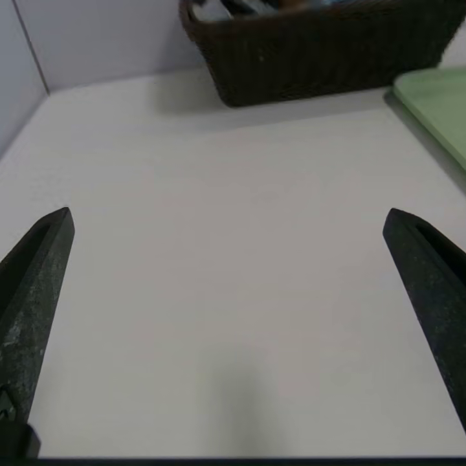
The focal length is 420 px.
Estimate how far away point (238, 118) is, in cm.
45.3
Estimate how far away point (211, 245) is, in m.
0.306
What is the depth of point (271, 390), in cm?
21.3
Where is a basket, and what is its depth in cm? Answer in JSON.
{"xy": [288, 55], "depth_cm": 41.3}
